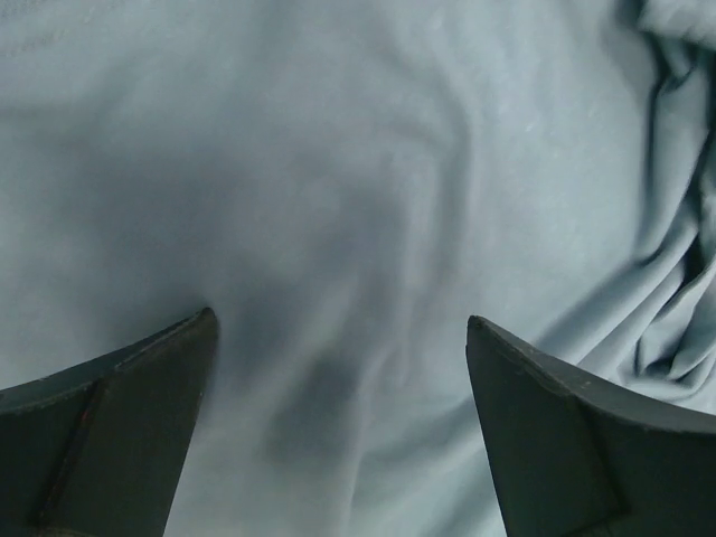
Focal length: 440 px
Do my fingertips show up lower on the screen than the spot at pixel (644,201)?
yes
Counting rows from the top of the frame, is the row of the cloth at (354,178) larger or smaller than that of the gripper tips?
smaller
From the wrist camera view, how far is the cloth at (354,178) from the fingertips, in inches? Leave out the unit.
2.1
